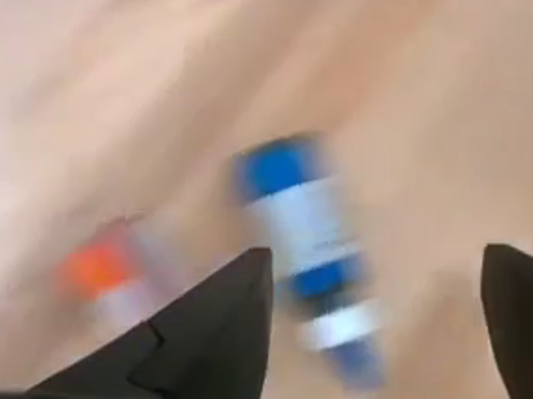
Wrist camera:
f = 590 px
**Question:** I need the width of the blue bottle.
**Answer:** 4.1 cm

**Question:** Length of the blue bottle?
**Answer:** 12.9 cm

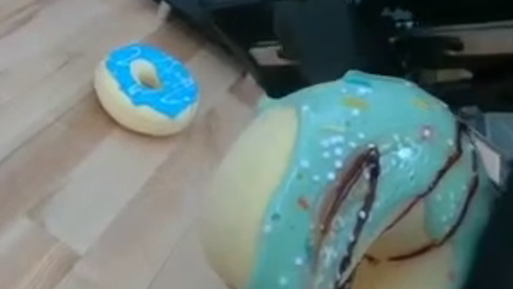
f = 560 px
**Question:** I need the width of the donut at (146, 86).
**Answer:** 7.8 cm

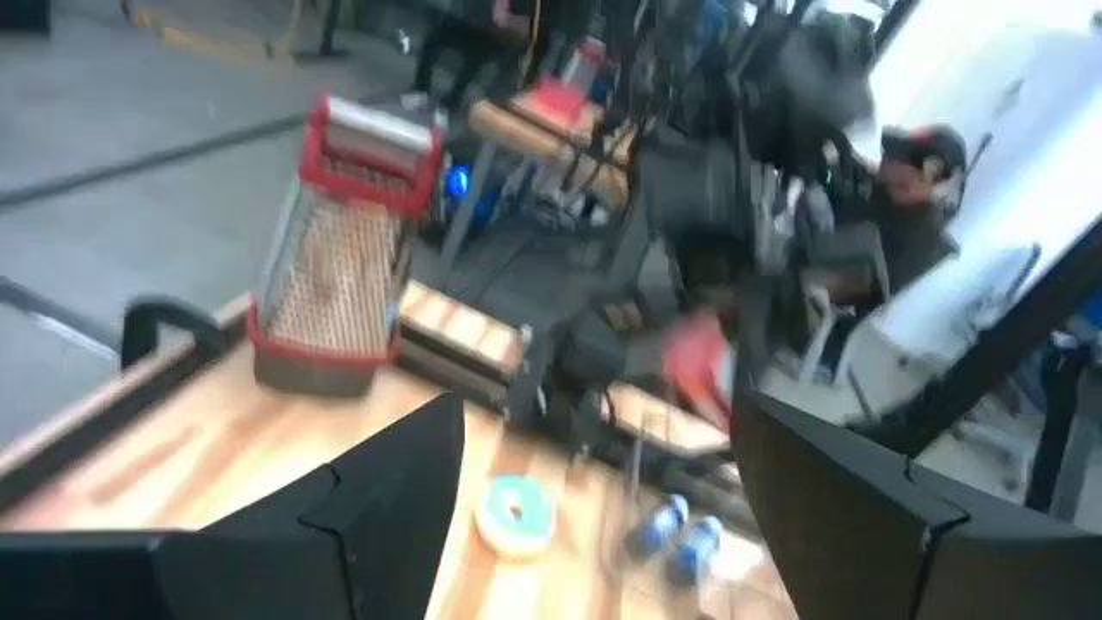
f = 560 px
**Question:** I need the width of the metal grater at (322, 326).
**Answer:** 12.1 cm

